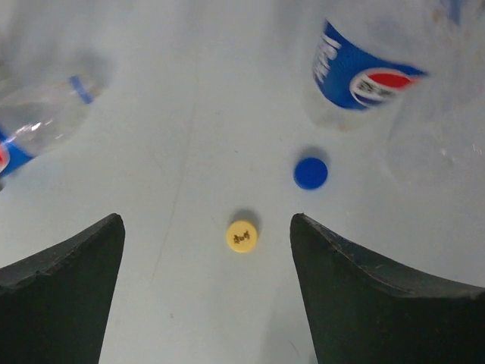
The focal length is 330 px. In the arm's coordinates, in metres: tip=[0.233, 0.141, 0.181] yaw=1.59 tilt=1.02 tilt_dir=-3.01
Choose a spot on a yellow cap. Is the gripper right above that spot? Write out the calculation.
Yellow cap: at (241, 231)
Spot straight below the gripper: (238, 223)
Gap right in the image: about 0.002 m
Gap up in the image: about -0.008 m
Image right, in the arm's axes = (cos(yaw), sin(yaw)) = (cos(1.59), sin(1.59)) = (-0.019, 1.000)
Image up, in the arm's axes = (-sin(yaw), cos(yaw)) = (-1.000, -0.019)
Move = gap right * image right + gap up * image up = 0.002 * (-0.019, 1.000) + (-0.008) * (-1.000, -0.019) = (0.008, 0.002) m
Goal = tip + move = (0.233, 0.141) + (0.008, 0.002) = (0.241, 0.143) m
Length of the move = sqrt(0.008^2 + 0.002^2) = 0.008 m
Lined up (within 0.02 m)? 0.008 < 0.02, so yes
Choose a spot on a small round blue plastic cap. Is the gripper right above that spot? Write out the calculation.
Small round blue plastic cap: at (310, 172)
Spot straight below the gripper: (238, 223)
Gap right in the image: about 0.066 m
Gap up in the image: about 0.045 m
Image right, in the arm's axes = (cos(yaw), sin(yaw)) = (cos(1.59), sin(1.59)) = (-0.019, 1.000)
Image up, in the arm's axes = (-sin(yaw), cos(yaw)) = (-1.000, -0.019)
Move = gap right * image right + gap up * image up = 0.066 * (-0.019, 1.000) + 0.045 * (-1.000, -0.019) = (-0.046, 0.065) m
Goal = tip + move = (0.233, 0.141) + (-0.046, 0.065) = (0.187, 0.206) m
Length of the move = sqrt((-0.046)^2 + 0.065^2) = 0.080 m
Lined up (within 0.02 m)? 0.080 >= 0.02, so no
